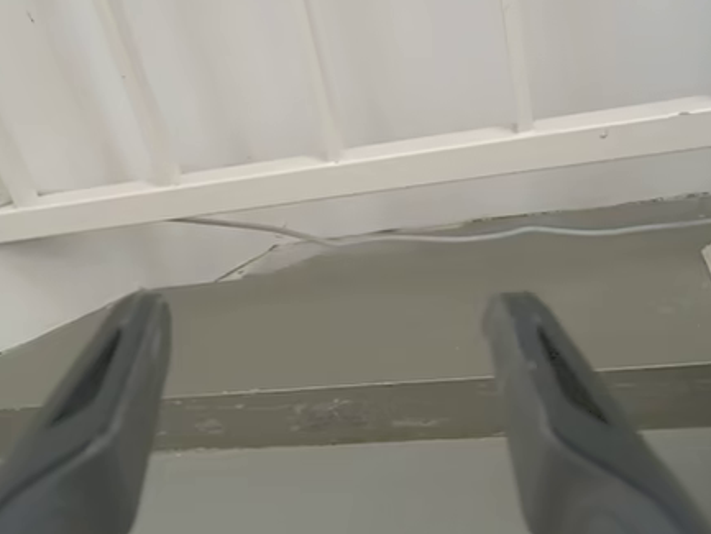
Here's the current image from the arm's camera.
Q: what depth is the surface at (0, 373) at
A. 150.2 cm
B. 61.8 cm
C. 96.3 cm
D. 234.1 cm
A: C
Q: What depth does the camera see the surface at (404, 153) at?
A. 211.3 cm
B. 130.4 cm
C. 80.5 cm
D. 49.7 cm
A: C
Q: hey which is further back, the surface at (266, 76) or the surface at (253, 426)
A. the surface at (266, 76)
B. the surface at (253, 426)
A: A
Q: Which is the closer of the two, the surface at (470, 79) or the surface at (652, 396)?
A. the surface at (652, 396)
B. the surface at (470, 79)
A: A
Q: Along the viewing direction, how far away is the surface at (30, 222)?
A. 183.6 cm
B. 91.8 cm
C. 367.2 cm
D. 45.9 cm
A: B
